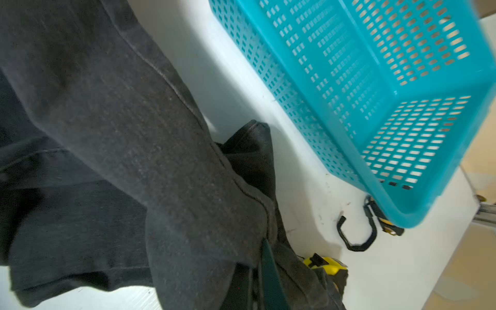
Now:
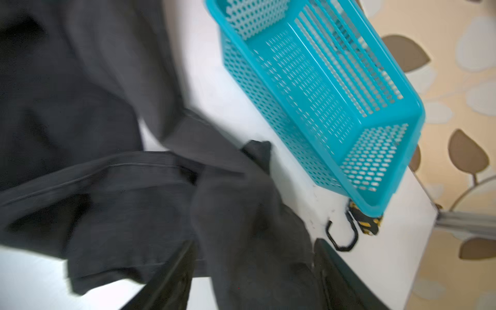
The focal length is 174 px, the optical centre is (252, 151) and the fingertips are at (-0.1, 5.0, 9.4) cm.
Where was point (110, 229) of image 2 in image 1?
[63, 231]
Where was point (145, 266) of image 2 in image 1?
[112, 271]
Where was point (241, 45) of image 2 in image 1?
out of view
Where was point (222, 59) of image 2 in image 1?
[209, 2]
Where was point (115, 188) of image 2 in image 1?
[57, 182]
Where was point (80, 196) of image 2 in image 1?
[20, 191]
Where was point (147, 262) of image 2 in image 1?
[115, 265]
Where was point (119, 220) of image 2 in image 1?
[73, 220]
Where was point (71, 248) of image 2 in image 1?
[14, 255]
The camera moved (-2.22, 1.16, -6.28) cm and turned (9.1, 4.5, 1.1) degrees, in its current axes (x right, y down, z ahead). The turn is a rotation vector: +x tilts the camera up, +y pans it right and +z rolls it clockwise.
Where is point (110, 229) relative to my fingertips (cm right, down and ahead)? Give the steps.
In image 1: (63, 231)
Lens distortion: small
Without the rotation = (63, 231) rotated by (-9.1, -4.5, -1.1) degrees = (10, 283)
Parallax in x = 10 − 110 = -100 px
Pixels from centre = 10 − 252 = -242 px
Depth = (focal length × move right − pixels from centre × move ahead) / parallax = (174 × (-2.22) − (-242) × (-6.28)) / (-100) = (-386.28 − 1519.76) / (-100) = -1906.04 / (-100) = 19.1 cm
Right of the camera ≈ -15.7 cm
Down from the camera ≈ 8.2 cm
From the fingertips = (right, down, depth) − fingertips = (-15.7, 8.2, 19.1) − (-0.1, 5.0, 9.4) = (-15.6, 3.2, 9.7) cm
Would the fingertips close on that exact spot? no
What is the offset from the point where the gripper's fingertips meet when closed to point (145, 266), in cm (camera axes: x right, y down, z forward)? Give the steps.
In image 1: (112, 271)
Lens distortion: small
Without the rotation = (112, 271) rotated by (-9.1, -4.5, -1.1) degrees = (67, 333)
Parallax in x = 67 − 145 = -78 px
Pixels from centre = 67 − 252 = -185 px
Depth = (focal length × move right − pixels from centre × move ahead) / parallax = (174 × (-2.22) − (-185) × (-6.28)) / (-78) = (-386.28 − 1161.8) / (-78) = -1548.08 / (-78) = 19.8 cm
Right of the camera ≈ -12.2 cm
Down from the camera ≈ 12.4 cm
From the fingertips = (right, down, depth) − fingertips = (-12.2, 12.4, 19.8) − (-0.1, 5.0, 9.4) = (-12.1, 7.4, 10.4) cm
Would the fingertips close on that exact spot? no
